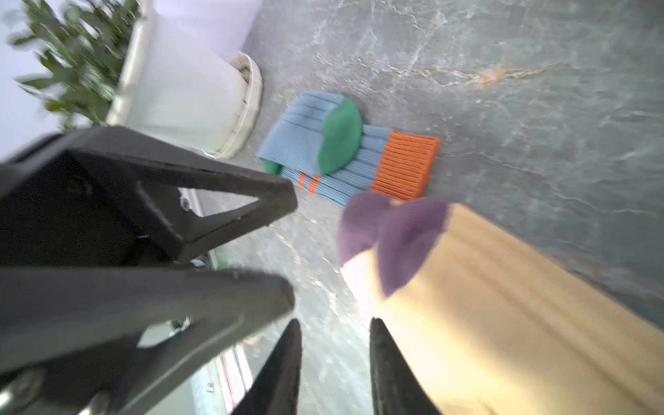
Operator: Say whether the spot at pixel (514, 47) sits closer to the lens than the spot at pixel (369, 63) does. Reply YES or NO.
Robot: YES.
Operator: Say whether the spot at pixel (558, 381) sits closer to the lens than the spot at pixel (437, 81) does. Reply YES or NO.
Robot: YES.
Operator: Say whether the spot at pixel (528, 295) sits closer to the lens than the spot at pixel (385, 202) does. Reply YES or NO.
Robot: YES.
Operator: I want to know how far the spot at pixel (348, 300) is from the camera.
Robot: 19.2 centimeters.
